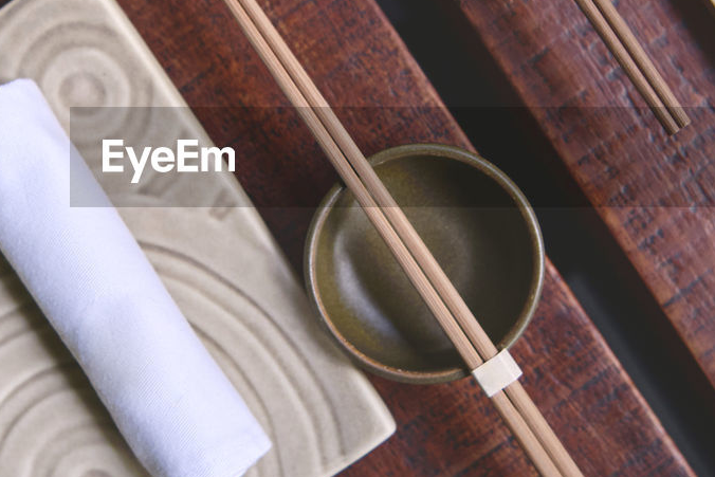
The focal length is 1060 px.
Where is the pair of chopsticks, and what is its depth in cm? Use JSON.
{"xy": [392, 225], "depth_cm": 32.1}
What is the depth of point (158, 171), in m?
0.34
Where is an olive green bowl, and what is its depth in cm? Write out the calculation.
Location: (452, 233)
Opposite edges: (327, 326), (525, 198)
Span in the image = sqrt((525 - 327)^2 + (326 - 198)^2) = 236 px
Real span: about 7.7 cm
Depth = focal length * real span / span in the image = 1060 * 7.7 / 236 = 34.6 cm
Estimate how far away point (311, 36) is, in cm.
35.1
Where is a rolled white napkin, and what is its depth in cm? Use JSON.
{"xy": [102, 290], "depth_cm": 32.6}
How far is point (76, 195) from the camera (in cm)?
33.3
